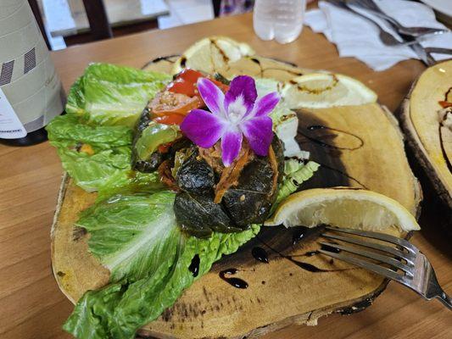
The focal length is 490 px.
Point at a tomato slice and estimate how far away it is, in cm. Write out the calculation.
Pixel: (191, 83)
Edge pixels: (166, 86), (226, 85)
Size in pixels = √((226 − 166)² + (86 − 85)²) = 60 px
Real size ≈ 3.5 cm
Distance = focal length × real size / size in pixels = 490 × 3.5 / 60 = 28.6 cm
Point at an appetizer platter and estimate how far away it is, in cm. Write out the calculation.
Pixel: (432, 126)
Edge pixels: (428, 69), (450, 208)
Size in pixels = √((450 − 428)² + (208 − 69)²) = 141 px
Real size ≈ 8.8 cm
Distance = focal length × real size / size in pixels = 490 × 8.8 / 141 = 30.6 cm
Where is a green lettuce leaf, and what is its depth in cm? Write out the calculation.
Pixel: (113, 94)
Edge pixels: (66, 104), (170, 78)
Size in pixels = √((170 − 66)² + (104 − 78)²) = 107 px
Real size ≈ 6.9 cm
Distance = focal length × real size / size in pixels = 490 × 6.9 / 107 = 31.6 cm
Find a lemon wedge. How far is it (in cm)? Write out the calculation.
Pixel: (343, 211)
Edge pixels: (278, 208), (414, 218)
Size in pixels = √((414 − 278)² + (218 − 208)²) = 136 px
Real size ≈ 7.2 cm
Distance = focal length × real size / size in pixels = 490 × 7.2 / 136 = 25.9 cm
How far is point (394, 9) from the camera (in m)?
0.43
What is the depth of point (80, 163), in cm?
28.3
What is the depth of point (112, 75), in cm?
32.6
